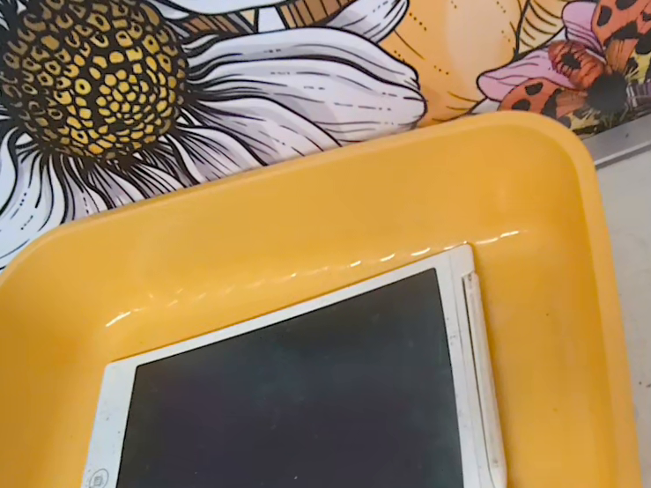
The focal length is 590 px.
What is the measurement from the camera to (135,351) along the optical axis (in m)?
0.424

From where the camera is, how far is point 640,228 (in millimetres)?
290

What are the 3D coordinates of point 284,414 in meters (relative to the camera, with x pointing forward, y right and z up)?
(0.332, -0.022, -0.089)

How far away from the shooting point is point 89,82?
1.171 feet

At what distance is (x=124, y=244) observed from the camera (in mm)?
396

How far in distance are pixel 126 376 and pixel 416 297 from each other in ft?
0.658

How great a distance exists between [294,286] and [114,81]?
134 millimetres

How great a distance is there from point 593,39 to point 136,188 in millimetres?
282

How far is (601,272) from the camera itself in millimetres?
233

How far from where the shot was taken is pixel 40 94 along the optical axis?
1.191ft

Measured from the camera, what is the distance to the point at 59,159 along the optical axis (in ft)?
1.287

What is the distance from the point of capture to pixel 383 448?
0.288m

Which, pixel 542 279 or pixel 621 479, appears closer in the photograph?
pixel 621 479

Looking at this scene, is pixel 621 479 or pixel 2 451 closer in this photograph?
pixel 621 479

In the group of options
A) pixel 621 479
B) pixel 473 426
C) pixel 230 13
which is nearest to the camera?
pixel 621 479

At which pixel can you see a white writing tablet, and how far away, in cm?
[291,444], 31.8 cm

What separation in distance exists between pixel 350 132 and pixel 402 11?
7.5 centimetres

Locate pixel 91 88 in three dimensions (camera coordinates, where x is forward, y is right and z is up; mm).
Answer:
(360, -115, 70)
